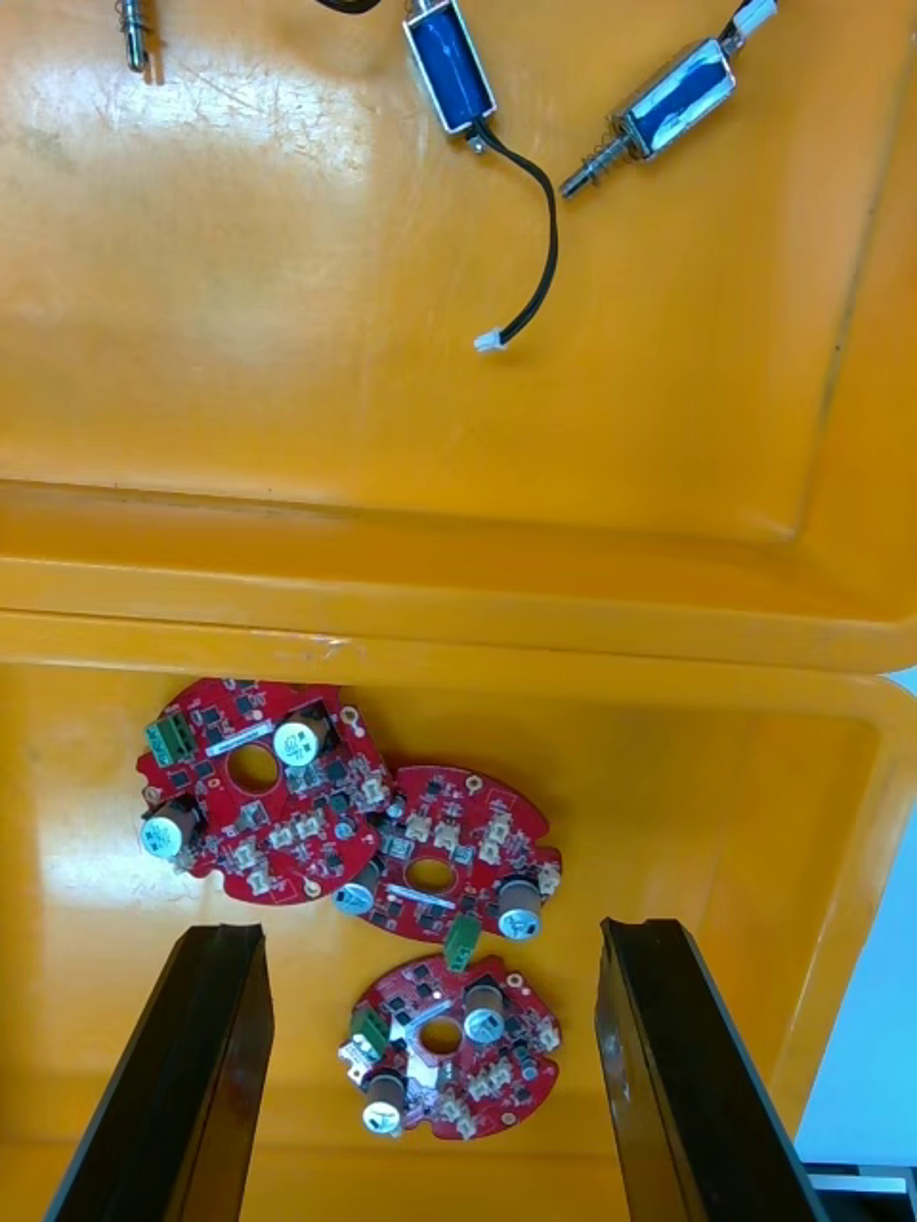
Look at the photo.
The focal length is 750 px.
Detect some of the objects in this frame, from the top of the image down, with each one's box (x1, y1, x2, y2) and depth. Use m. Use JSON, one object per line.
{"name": "blue solenoid", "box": [562, 0, 778, 199], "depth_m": 0.203}
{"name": "yellow plastic tray", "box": [0, 0, 917, 674], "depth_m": 0.232}
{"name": "blue solenoid", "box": [405, 0, 560, 353], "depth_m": 0.201}
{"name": "yellow plastic tray", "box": [0, 615, 917, 1222], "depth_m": 0.273}
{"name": "red circuit board", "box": [138, 678, 392, 907], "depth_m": 0.270}
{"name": "red circuit board", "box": [363, 766, 562, 943], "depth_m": 0.277}
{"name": "red circuit board", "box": [338, 957, 560, 1140], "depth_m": 0.319}

